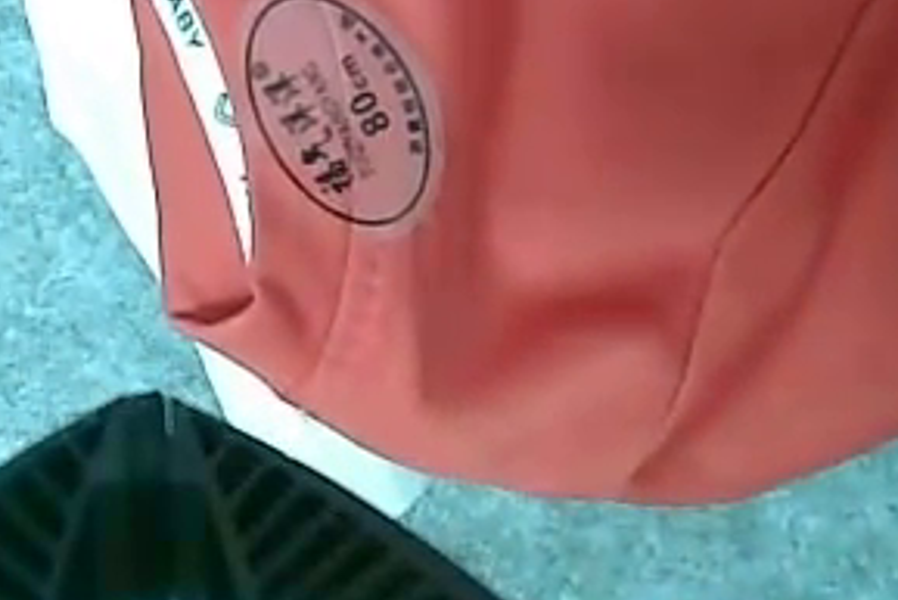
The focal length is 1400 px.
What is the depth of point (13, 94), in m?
0.255
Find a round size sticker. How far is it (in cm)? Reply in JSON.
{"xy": [334, 91], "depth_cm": 18.7}
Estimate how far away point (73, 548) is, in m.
0.109
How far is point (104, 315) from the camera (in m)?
0.257
